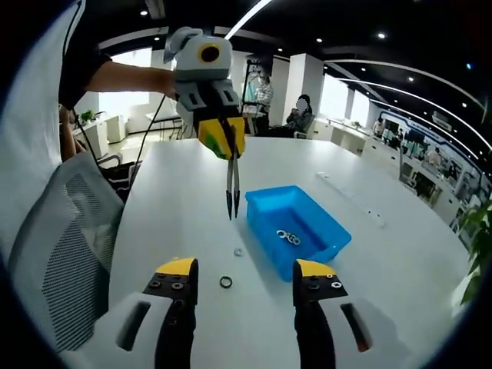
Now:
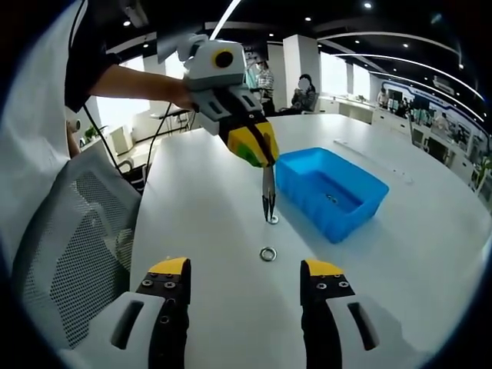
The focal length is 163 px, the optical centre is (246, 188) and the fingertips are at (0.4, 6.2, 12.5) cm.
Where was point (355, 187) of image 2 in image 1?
[320, 231]
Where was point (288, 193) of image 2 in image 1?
[254, 227]
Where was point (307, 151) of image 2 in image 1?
[281, 189]
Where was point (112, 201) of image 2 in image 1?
[97, 206]
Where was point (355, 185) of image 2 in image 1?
[321, 229]
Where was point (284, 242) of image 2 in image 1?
[242, 273]
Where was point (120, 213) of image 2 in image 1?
[104, 219]
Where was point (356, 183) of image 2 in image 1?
[322, 227]
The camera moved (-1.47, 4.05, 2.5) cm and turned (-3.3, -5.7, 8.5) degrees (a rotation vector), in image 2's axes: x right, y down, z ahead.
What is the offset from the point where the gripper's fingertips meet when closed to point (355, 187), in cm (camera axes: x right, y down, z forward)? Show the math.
Match in image 1: (320, 231)
Lens distortion: too large to triangulate
Estimated depth ≈ 23.2 cm
Right of the camera ≈ 18.5 cm
Down from the camera ≈ 0.0 cm
Offset = (right, down, depth) - fingertips = (18.5, 0.0, 23.2) - (0.4, 6.2, 12.5) = (18.1, -6.2, 10.7) cm
Is that point where the fingertips would close? no
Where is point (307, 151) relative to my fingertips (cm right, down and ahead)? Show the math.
Match in image 1: (281, 189)
Lens distortion: too large to triangulate
Estimated depth ≈ 28.6 cm
Right of the camera ≈ 11.4 cm
Down from the camera ≈ -7.0 cm
Offset = (right, down, depth) - fingertips = (11.4, -7.0, 28.6) - (0.4, 6.2, 12.5) = (11.0, -13.2, 16.1) cm
Is that point where the fingertips would close? no
